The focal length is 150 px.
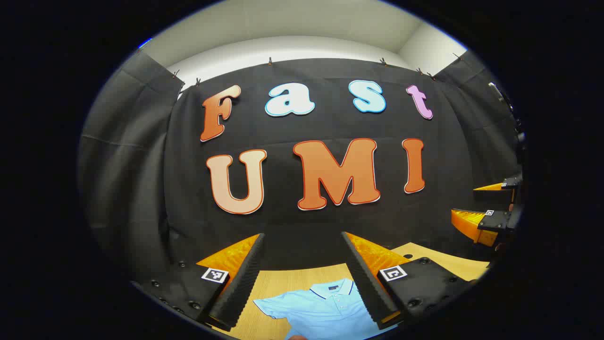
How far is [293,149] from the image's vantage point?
64.3cm

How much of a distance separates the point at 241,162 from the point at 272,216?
0.995 feet

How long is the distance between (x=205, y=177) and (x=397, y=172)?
37.48 inches

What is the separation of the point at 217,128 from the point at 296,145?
1.402 feet

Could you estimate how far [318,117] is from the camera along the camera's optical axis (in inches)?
26.02

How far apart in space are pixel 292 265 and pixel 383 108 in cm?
105.4

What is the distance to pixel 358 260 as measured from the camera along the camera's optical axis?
8.8 cm

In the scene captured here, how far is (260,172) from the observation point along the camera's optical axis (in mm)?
635

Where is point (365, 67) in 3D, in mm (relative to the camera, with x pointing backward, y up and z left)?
(-699, 802, -429)

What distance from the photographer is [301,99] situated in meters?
0.67

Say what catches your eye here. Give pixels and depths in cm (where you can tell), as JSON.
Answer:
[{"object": "black cloth wall", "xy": [302, 235], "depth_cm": 62.4}, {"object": "light wooden table", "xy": [288, 281], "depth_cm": 51.7}, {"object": "light blue short-sleeved polo shirt", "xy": [325, 307]}]

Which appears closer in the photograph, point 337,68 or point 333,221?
point 333,221

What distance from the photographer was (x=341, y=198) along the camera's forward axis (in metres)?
0.63

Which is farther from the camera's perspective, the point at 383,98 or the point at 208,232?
the point at 383,98

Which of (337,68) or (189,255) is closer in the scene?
(189,255)

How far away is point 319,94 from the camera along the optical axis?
673mm

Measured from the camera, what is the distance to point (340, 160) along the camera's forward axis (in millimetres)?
642

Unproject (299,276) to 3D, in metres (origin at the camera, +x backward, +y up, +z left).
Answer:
(-0.562, -0.555, 0.009)
